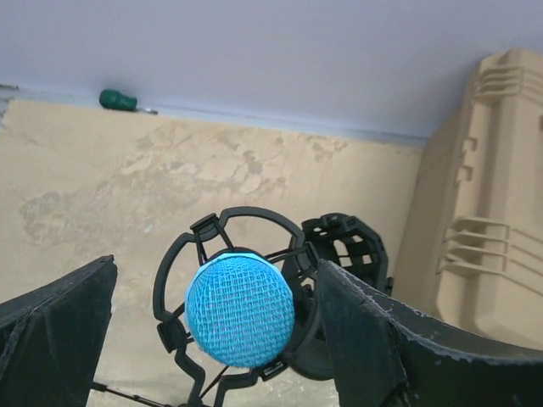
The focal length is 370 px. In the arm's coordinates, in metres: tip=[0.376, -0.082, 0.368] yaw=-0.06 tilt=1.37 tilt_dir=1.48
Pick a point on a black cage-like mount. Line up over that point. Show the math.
Black cage-like mount: at (209, 228)
Where the gripper would land: (216, 266)
Offset right in the image ≈ 0.000 m
Offset up in the image ≈ 0.040 m
Image right, in the arm's axes = (cos(yaw), sin(yaw)) = (cos(-0.06), sin(-0.06)) = (0.998, -0.060)
Image up, in the arm's axes = (-sin(yaw), cos(yaw)) = (0.060, 0.998)
Move = offset right × image right + offset up × image up = 0.000 × (0.998, -0.060) + 0.040 × (0.060, 0.998) = (0.002, 0.040) m
New position = tip + move = (0.376, -0.082) + (0.002, 0.040) = (0.378, -0.042) m
Length of the move = √(0.002² + 0.040²) = 0.040 m
Lined up before the move (within 0.02 m)? 0.040 ≥ 0.02, so no
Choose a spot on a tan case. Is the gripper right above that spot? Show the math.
Tan case: at (494, 267)
Where the gripper would land: (216, 266)
Offset right in the image ≈ 0.266 m
Offset up in the image ≈ 0.064 m
Image right, in the arm's axes = (cos(yaw), sin(yaw)) = (cos(-0.06), sin(-0.06)) = (0.998, -0.060)
Image up, in the arm's axes = (-sin(yaw), cos(yaw)) = (0.060, 0.998)
Move = offset right × image right + offset up × image up = 0.266 × (0.998, -0.060) + 0.064 × (0.060, 0.998) = (0.269, 0.048) m
New position = tip + move = (0.376, -0.082) + (0.269, 0.048) = (0.645, -0.034) m
Length of the move = √(0.269² + 0.048²) = 0.273 m
Lined up (within 0.02 m)? 0.273 ≥ 0.02, so no
